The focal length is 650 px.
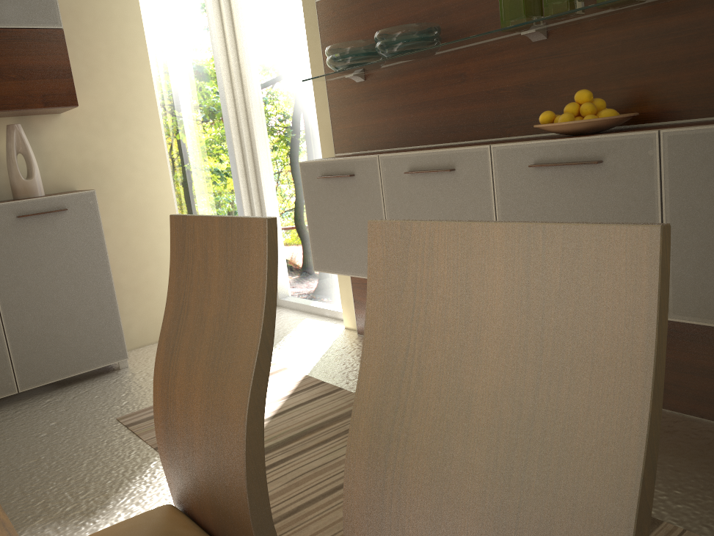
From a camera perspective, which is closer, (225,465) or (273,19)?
(225,465)

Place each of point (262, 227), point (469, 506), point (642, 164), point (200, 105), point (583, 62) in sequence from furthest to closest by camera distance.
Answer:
point (200, 105), point (583, 62), point (642, 164), point (262, 227), point (469, 506)

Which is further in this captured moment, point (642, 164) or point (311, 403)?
point (311, 403)

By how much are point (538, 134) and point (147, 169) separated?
250cm

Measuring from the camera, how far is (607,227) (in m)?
0.56

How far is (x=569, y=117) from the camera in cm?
211

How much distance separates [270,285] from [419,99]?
224 centimetres

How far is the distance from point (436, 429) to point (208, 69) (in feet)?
13.5

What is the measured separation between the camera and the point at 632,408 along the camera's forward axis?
1.78 ft

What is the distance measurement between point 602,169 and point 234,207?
3026 millimetres

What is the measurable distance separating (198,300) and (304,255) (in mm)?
3221

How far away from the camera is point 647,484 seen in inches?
21.1

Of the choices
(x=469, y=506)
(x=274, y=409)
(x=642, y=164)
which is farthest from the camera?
(x=274, y=409)

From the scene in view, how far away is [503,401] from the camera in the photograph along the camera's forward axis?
0.64 metres

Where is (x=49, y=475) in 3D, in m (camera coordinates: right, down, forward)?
(-1.18, 0.79, 2.51)

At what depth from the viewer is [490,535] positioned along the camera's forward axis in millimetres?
626

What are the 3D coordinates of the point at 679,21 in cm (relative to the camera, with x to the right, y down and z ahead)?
(103, -79, 207)

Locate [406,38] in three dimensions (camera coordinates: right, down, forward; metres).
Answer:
(0.20, -0.93, 2.64)

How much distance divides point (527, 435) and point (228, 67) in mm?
4249

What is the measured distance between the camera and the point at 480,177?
2.40m

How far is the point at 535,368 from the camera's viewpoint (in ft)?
2.02

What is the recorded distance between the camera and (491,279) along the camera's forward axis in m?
0.65

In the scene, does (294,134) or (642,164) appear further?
(294,134)
